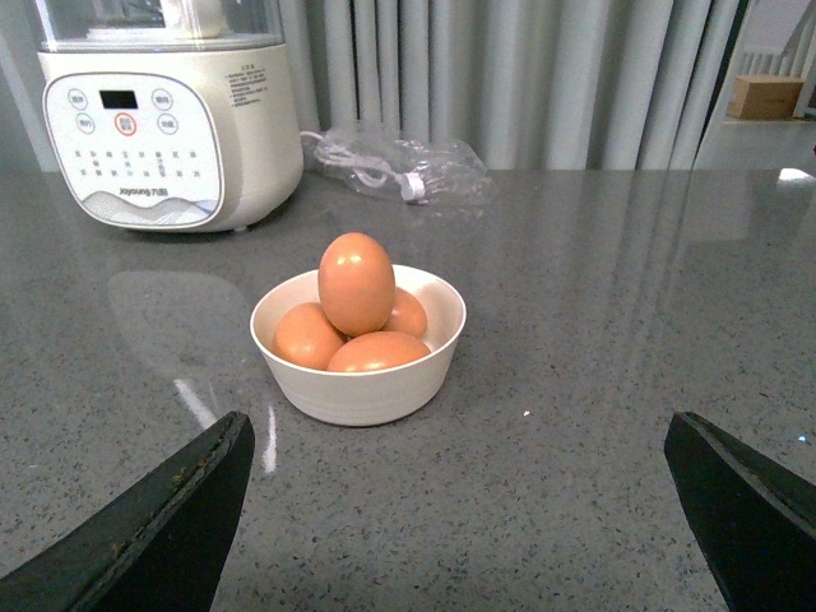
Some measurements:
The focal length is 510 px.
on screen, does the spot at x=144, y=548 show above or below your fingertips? below
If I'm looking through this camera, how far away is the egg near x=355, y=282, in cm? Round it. 26
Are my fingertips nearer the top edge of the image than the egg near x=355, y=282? no
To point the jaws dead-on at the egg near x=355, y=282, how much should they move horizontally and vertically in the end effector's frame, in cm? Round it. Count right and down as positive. -4, 5
